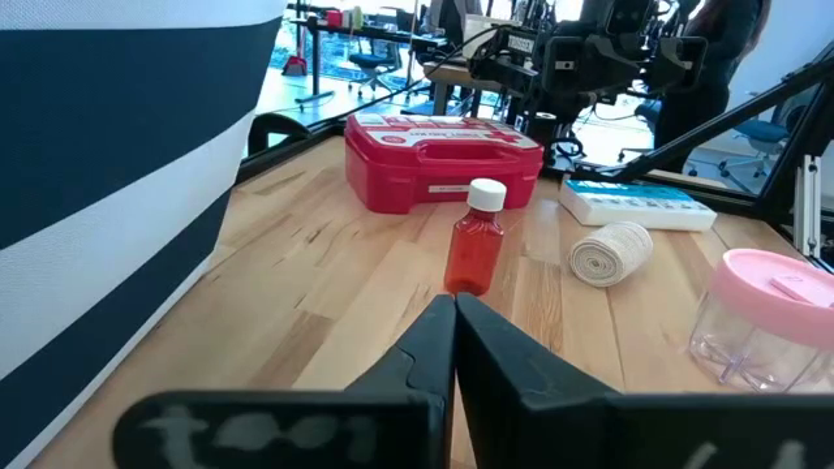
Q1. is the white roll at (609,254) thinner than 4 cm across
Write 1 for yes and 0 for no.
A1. 0

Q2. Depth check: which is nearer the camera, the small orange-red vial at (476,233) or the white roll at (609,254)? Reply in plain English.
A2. Measured from the camera, the closer of the small orange-red vial at (476,233) and the white roll at (609,254) is the small orange-red vial.

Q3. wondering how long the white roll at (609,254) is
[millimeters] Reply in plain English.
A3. A ruler laid along the white roll at (609,254) would read about 88 mm.

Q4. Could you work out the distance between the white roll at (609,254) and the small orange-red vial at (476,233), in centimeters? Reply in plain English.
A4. The segment joining the white roll at (609,254) and the small orange-red vial at (476,233) has a length of 15.2 cm.

